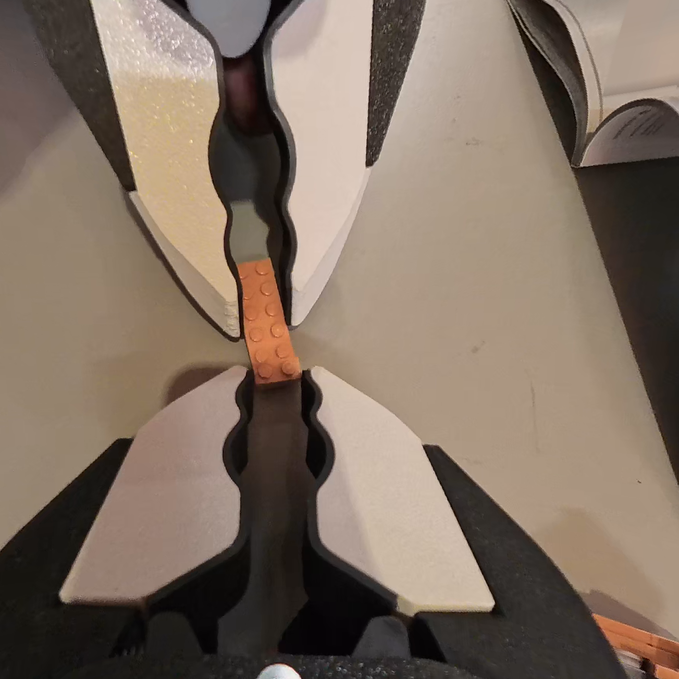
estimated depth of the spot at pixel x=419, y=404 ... 0.162 meters.
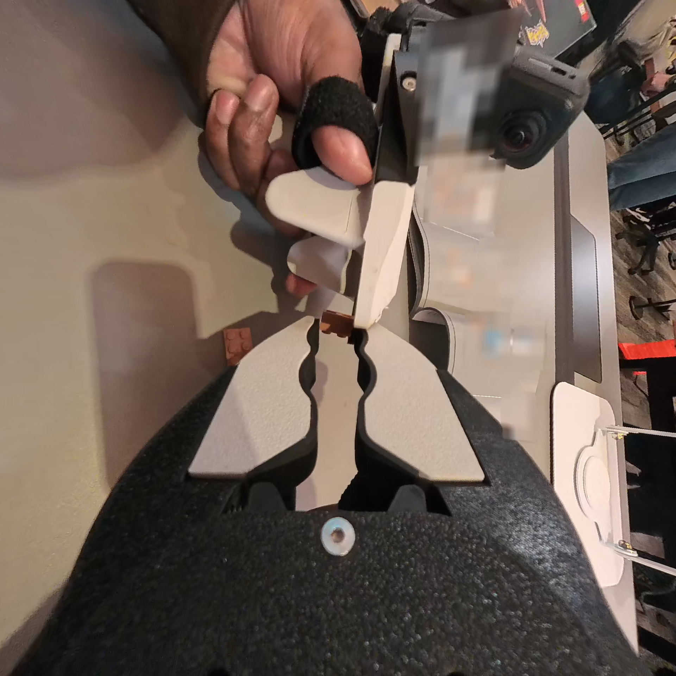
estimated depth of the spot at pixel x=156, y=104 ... 0.176 meters.
